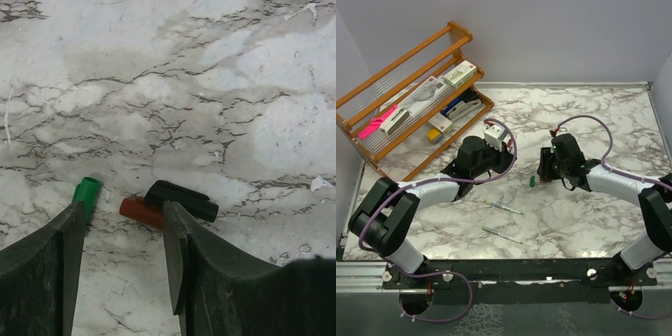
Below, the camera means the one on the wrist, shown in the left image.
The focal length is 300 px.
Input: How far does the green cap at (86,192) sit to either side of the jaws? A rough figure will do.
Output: 25 millimeters left
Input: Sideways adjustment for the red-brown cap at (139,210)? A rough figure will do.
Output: 8 millimeters right
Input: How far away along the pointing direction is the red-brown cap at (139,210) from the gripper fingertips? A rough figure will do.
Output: 15 millimeters
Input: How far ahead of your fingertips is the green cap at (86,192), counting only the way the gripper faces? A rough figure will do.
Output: 27 millimeters
